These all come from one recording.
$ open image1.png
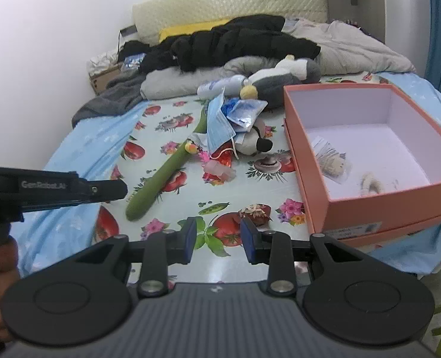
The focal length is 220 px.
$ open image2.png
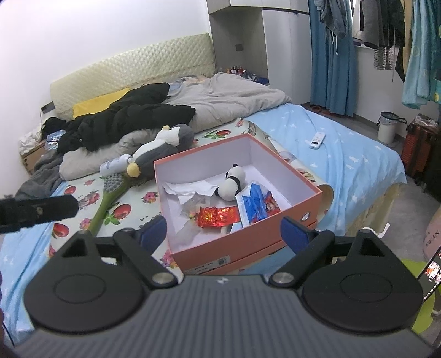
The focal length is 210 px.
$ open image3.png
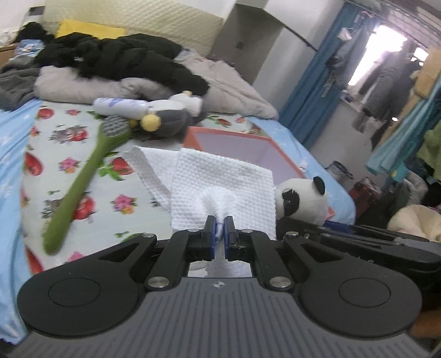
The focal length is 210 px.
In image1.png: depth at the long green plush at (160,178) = 46.8 cm
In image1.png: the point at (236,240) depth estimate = 35.2 cm
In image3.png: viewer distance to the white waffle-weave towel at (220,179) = 19.4 cm
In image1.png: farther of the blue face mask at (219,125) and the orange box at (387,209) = the blue face mask
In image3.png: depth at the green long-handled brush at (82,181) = 37.6 cm
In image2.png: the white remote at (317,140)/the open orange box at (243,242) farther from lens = the white remote
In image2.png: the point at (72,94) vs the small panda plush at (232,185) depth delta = 102.1 cm
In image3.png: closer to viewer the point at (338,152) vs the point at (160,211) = the point at (160,211)
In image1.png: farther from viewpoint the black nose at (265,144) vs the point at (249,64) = the point at (249,64)
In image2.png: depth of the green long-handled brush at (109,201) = 61.1 cm
